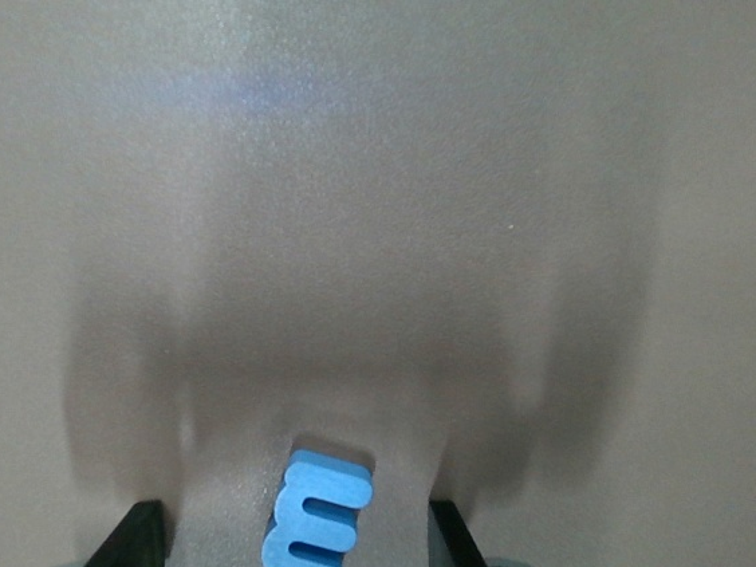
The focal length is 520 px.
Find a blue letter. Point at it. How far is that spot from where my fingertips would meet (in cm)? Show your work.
Where the fingertips would meet: pixel (295, 512), depth ≈ 16.4 cm
Blue letter: pixel (317, 520), depth ≈ 13.8 cm
Ahead = object depth − fingertip depth = 13.8 − 16.4 = -2.6 cm
Right of the fingertips ≈ 0.7 cm
Down from the fingertips ≈ -0.7 cm
Straight-line distance = √(ahead² + right² + down²) = √((-2.6)² + 0.7² + (-0.7)²) = 2.8 cm
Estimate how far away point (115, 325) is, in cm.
13.9
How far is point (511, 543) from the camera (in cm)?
15.2
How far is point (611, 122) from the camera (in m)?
0.13
